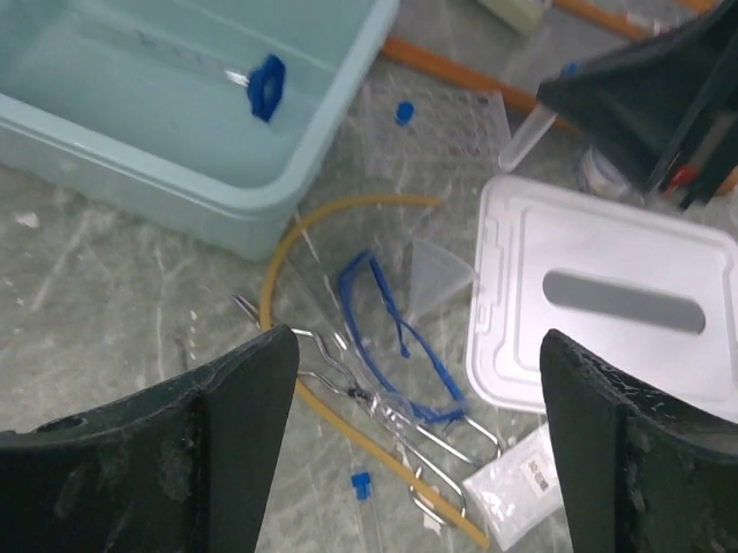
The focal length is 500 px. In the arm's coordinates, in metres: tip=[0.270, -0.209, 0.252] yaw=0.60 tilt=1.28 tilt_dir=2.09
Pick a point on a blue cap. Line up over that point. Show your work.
Blue cap: at (359, 478)
Spot straight below the gripper: (338, 420)
Offset right in the picture ≈ 0.017 m
Offset up in the picture ≈ -0.039 m
Picture right, in the arm's axes = (cos(yaw), sin(yaw)) = (cos(0.60), sin(0.60)) = (0.825, 0.565)
Picture up, in the arm's axes = (-sin(yaw), cos(yaw)) = (-0.565, 0.825)
Move = offset right × picture right + offset up × picture up = 0.017 × (0.825, 0.565) + (-0.039) × (-0.565, 0.825) = (0.036, -0.023) m
New position = tip + move = (0.270, -0.209) + (0.036, -0.023) = (0.306, -0.232) m
Length of the move = √(0.036² + (-0.023)²) = 0.043 m
Lined up to begin with (within 0.02 m)? 0.043 ≥ 0.02, so no
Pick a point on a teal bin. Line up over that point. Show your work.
Teal bin: at (102, 103)
Spot straight below the gripper: (338, 420)
Offset right in the picture ≈ -0.209 m
Offset up in the picture ≈ 0.238 m
Picture right, in the arm's axes = (cos(yaw), sin(yaw)) = (cos(0.60), sin(0.60)) = (0.825, 0.565)
Picture up, in the arm's axes = (-sin(yaw), cos(yaw)) = (-0.565, 0.825)
Move = offset right × picture right + offset up × picture up = -0.209 × (0.825, 0.565) + 0.238 × (-0.565, 0.825) = (-0.307, 0.078) m
New position = tip + move = (0.270, -0.209) + (-0.307, 0.078) = (-0.037, -0.131) m
Length of the move = √((-0.307)² + 0.078²) = 0.317 m
Lined up to begin with (within 0.02 m)? 0.317 ≥ 0.02, so no
